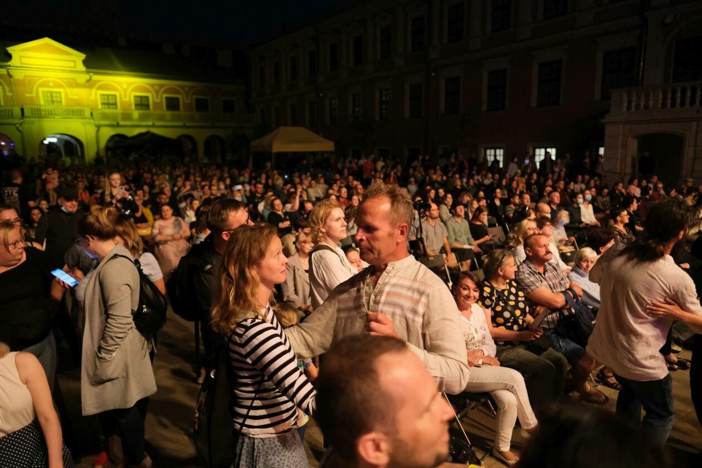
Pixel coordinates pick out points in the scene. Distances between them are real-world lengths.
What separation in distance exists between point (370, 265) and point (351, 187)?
10882 millimetres

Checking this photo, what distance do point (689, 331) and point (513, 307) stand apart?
262 cm

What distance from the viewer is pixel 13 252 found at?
287cm

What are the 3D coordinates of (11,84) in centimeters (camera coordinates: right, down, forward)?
(-2498, -1096, 3322)

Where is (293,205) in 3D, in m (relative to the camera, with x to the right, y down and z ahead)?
(-1.31, -0.64, 10.33)

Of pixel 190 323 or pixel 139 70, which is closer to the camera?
pixel 190 323

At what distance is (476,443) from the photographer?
12.0 ft

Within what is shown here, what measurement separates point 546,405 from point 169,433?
11.8ft

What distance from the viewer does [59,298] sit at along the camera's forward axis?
3863 mm

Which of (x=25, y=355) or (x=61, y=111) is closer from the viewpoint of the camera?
(x=25, y=355)

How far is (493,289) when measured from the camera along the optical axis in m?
4.17

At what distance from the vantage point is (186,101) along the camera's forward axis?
4088 cm

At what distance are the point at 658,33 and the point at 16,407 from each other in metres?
19.8

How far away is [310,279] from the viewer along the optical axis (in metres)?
3.47

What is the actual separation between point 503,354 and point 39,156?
37.2 m

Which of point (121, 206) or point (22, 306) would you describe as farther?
point (121, 206)

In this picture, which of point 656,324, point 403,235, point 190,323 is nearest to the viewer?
point 403,235

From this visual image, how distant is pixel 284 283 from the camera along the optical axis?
16.1 feet

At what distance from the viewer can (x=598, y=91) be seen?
17641 mm

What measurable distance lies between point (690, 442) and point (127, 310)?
440 cm

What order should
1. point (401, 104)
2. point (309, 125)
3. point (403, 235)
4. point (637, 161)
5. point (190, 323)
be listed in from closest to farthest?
1. point (403, 235)
2. point (190, 323)
3. point (637, 161)
4. point (401, 104)
5. point (309, 125)

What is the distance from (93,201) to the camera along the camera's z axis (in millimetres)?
9258

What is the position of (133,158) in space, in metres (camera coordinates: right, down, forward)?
(-15.02, -5.23, 31.27)
